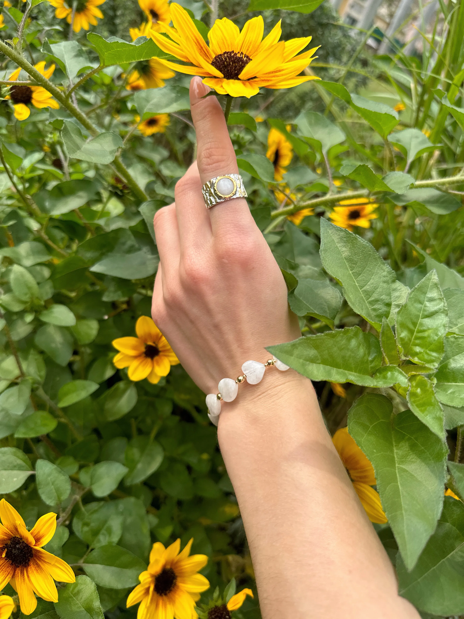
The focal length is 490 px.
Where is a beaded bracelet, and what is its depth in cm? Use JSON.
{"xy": [232, 385], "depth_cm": 27.6}
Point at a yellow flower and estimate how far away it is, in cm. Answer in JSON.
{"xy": [236, 54], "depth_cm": 26.3}
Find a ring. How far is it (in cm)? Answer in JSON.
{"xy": [223, 189], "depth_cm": 27.7}
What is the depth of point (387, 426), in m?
0.231
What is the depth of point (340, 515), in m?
0.234
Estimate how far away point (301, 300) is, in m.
0.278
